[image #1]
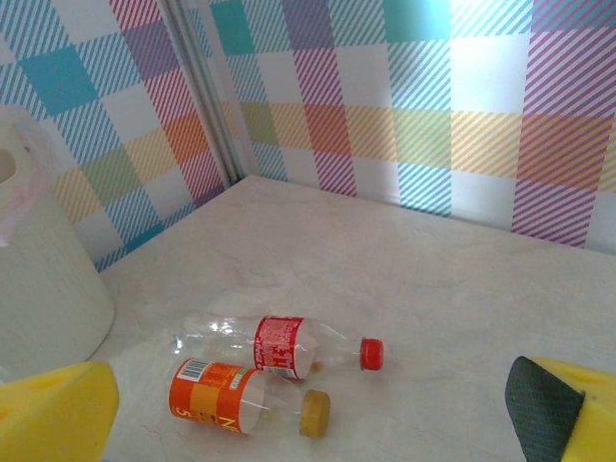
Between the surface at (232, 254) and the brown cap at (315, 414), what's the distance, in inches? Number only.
13.8
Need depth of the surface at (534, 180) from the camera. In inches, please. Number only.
19.5
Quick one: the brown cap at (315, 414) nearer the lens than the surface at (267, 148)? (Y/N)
Y
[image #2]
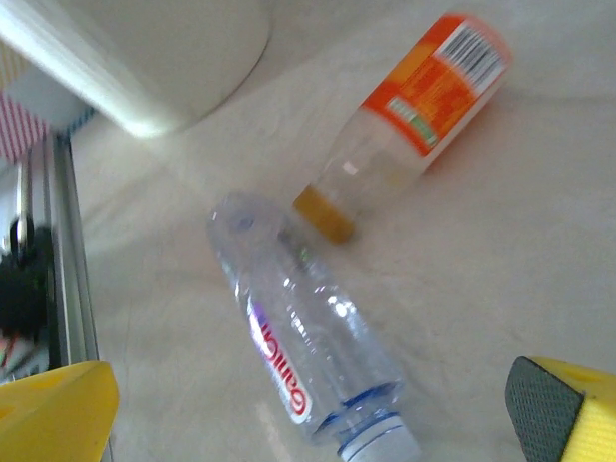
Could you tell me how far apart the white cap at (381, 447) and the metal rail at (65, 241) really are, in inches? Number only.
15.9
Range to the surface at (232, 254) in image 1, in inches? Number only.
25.4
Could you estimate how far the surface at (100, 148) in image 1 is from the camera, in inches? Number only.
27.6
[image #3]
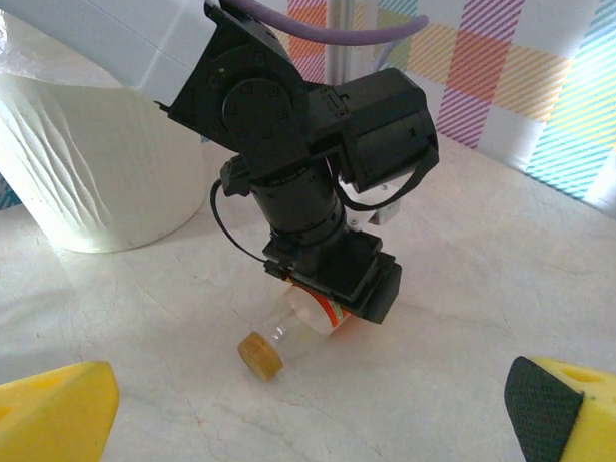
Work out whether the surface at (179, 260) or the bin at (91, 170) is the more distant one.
surface at (179, 260)
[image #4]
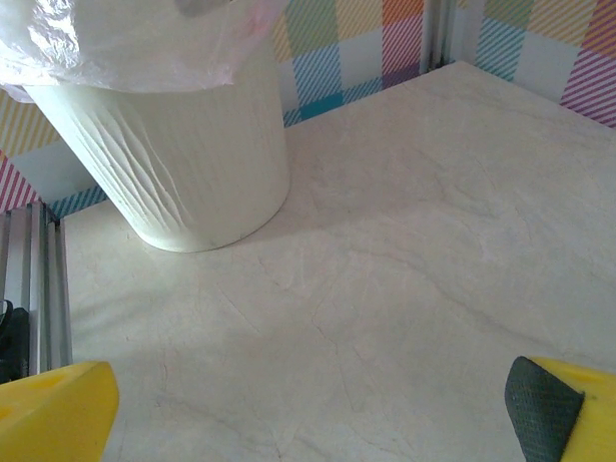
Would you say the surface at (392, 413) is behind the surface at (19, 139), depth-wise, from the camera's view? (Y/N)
N
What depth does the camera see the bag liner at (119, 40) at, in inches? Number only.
10.1
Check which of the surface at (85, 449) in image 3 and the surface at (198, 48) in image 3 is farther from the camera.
surface at (198, 48) in image 3
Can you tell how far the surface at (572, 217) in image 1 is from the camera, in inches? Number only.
19.3
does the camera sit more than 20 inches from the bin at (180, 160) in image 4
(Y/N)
N
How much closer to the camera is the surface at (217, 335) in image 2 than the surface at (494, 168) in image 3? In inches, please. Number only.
13.1
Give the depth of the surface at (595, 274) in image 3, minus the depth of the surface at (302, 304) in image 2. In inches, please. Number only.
8.6
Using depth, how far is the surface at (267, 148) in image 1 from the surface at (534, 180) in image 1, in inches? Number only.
19.5
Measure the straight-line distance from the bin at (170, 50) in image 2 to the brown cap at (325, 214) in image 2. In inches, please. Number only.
9.3
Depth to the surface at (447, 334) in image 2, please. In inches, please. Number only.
8.3
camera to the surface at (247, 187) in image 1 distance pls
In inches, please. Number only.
32.9
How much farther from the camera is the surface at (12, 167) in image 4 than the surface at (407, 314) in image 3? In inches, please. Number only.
5.4
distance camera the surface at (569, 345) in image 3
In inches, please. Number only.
14.8
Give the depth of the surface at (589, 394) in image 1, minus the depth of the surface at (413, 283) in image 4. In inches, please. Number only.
-12.8
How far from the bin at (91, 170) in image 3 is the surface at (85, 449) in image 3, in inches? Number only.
14.6
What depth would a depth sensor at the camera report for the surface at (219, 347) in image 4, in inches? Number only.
14.7
